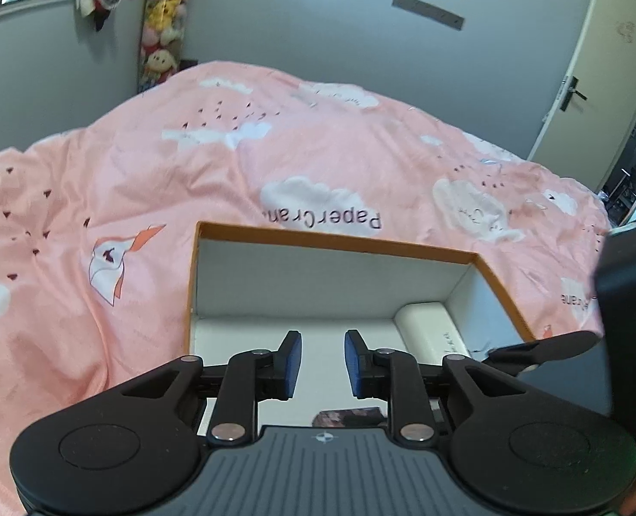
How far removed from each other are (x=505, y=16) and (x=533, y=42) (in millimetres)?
234

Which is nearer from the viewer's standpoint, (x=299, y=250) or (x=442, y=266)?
(x=299, y=250)

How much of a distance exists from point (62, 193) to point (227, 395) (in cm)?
45.7

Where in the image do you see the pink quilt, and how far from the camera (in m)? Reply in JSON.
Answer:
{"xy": [279, 155], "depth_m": 0.462}

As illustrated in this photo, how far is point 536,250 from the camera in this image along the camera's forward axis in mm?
521

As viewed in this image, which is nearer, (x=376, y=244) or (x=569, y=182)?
(x=376, y=244)

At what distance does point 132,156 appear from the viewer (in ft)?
1.34

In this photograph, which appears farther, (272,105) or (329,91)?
(329,91)

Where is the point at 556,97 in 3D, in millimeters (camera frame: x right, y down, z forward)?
(1494, -1023, 1414)

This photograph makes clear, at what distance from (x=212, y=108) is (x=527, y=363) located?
30.10 inches

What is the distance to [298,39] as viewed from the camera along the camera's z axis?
151.6 centimetres

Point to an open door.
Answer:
(594,82)

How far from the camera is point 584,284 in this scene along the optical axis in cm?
49.7

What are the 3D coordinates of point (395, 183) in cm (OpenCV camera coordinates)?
(11.5, -11.1, 46.4)

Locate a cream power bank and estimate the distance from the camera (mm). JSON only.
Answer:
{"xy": [430, 329], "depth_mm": 346}

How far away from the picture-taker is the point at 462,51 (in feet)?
4.72

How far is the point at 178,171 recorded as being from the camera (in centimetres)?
40.8

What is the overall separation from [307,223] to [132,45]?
1.84m

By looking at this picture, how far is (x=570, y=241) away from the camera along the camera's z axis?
25.01 inches

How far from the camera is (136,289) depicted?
0.915 feet
